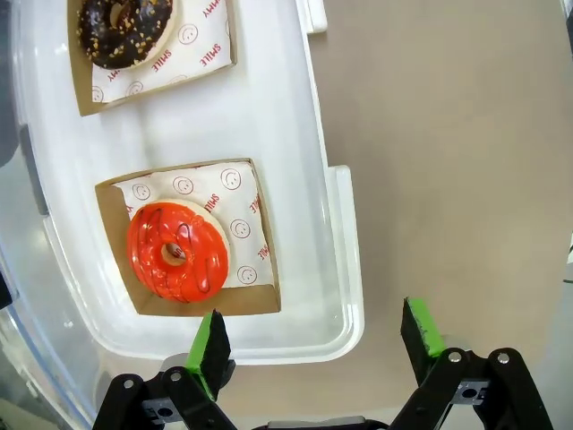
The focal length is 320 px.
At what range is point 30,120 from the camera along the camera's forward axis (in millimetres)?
247

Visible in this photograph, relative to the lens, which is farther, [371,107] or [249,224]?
[249,224]

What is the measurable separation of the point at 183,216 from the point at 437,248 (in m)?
0.219

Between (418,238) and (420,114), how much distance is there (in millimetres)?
106

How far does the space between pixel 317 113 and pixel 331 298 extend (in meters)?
0.159

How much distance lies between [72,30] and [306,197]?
248 millimetres

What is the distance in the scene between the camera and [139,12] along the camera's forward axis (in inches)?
7.46

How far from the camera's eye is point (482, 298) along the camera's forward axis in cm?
28.3

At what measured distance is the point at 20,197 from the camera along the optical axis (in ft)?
0.827

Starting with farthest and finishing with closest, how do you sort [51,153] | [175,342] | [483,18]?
[175,342], [51,153], [483,18]

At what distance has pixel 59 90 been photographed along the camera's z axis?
0.804ft

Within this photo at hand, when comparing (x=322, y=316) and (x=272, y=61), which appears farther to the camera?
(x=322, y=316)

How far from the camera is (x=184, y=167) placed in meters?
0.256

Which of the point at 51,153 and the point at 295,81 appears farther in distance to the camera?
the point at 51,153

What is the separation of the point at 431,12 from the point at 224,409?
19.18 inches

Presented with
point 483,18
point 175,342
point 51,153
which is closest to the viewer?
point 483,18

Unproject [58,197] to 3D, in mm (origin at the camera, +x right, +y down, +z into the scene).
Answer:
(-234, -22, 277)

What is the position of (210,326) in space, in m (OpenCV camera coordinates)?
(-0.031, 0.045, 0.129)

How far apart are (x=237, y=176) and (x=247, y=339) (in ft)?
0.525

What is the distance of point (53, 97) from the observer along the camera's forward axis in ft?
0.811

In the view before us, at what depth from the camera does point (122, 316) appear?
325 millimetres

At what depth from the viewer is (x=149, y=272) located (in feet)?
0.841

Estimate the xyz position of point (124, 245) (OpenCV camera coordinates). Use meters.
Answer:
(-0.145, 0.024, 0.268)
